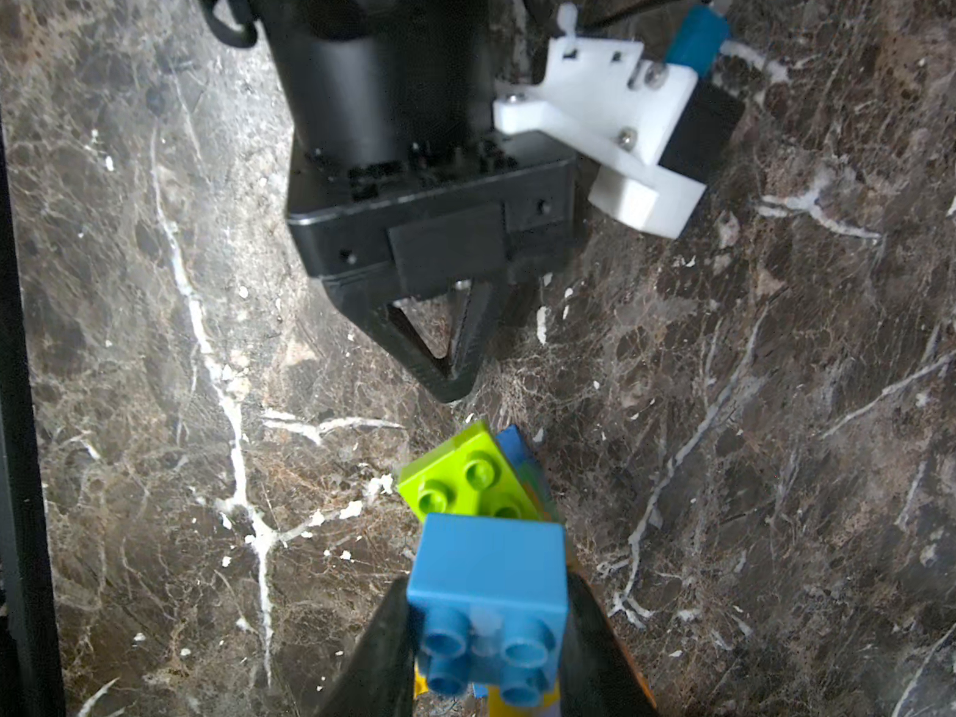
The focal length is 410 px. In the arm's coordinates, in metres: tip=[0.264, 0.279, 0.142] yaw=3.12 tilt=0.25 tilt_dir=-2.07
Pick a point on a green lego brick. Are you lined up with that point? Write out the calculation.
Green lego brick: pixel (473, 484)
Where the gripper would land: (482, 595)
Gap right in the picture ≈ 0.001 m
Gap up in the picture ≈ 0.013 m
Picture right, in the arm's axes = (cos(yaw), sin(yaw)) = (cos(3.12), sin(3.12)) = (-1.000, 0.022)
Picture up, in the arm's axes = (-sin(yaw), cos(yaw)) = (-0.022, -1.000)
Move = gap right × picture right + gap up × picture up = 0.001 × (-1.000, 0.022) + 0.013 × (-0.022, -1.000) = (-0.001, -0.013) m
New position = tip + move = (0.264, 0.279) + (-0.001, -0.013) = (0.263, 0.266) m
Length of the move = √((-0.001)² + (-0.013)²) = 0.013 m
Lined up (within 0.02 m)? 0.013 < 0.02, so yes
